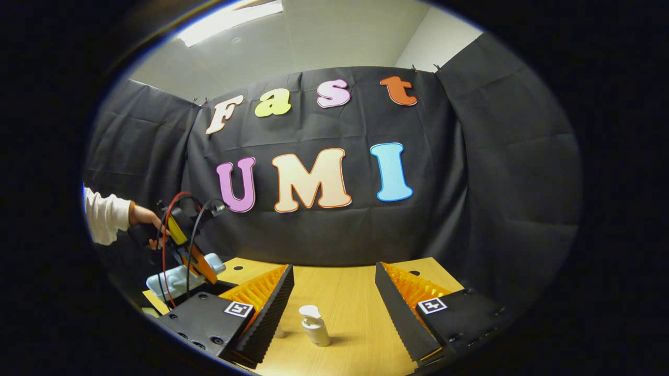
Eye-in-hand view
Prompt: Can you tell how far pixel column 298, row 237 is from the camera in millimetres? Digits only.
Response: 801

Prompt: Distance of pixel column 407, row 162 from camera < 500mm?
Response: no

Prompt: Depth of pixel column 225, row 237 from the viewer in millimetres? Digits only.
Response: 850

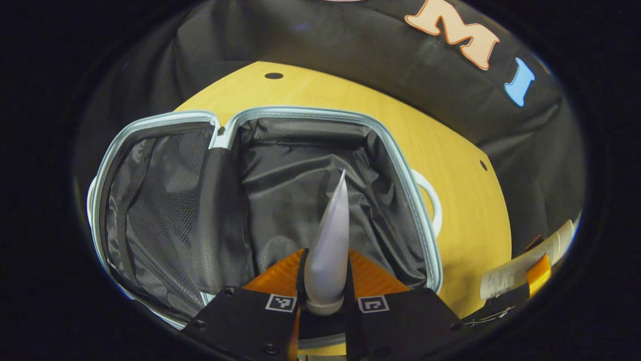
Prompt: Can you tell how far pixel column 232, row 175 is from the camera in millimetres? Digits only.
Response: 170

Prompt: Distance of pixel column 402, row 57 from camera < 100mm?
Response: no

Prompt: Depth of pixel column 259, row 219 from the viewer in millimetres? Digits only.
Response: 194

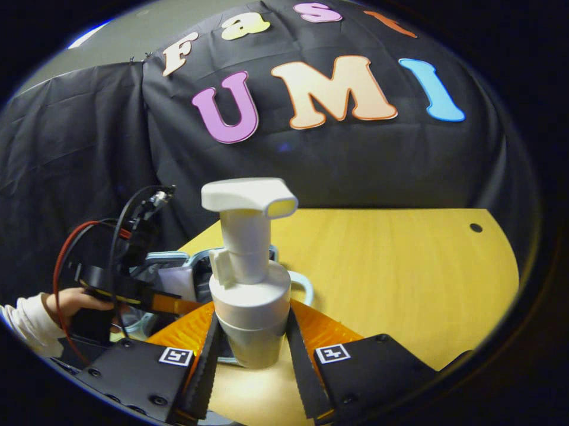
Prompt: Can you tell how far pixel column 399, row 300 is from the camera in millimetres? Digits only.
Response: 286

Prompt: Distance of pixel column 259, row 249 from camera < 200mm?
Response: yes

Prompt: Depth of pixel column 176, row 259 from the viewer in millimetres? Digits only.
Response: 436

